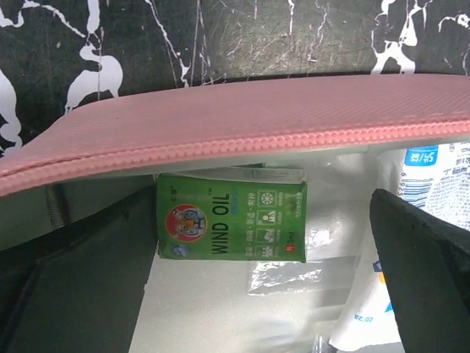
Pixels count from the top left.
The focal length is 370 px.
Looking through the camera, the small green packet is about 5.4 inches away.
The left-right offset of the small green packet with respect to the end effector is 0.5 inches to the left.
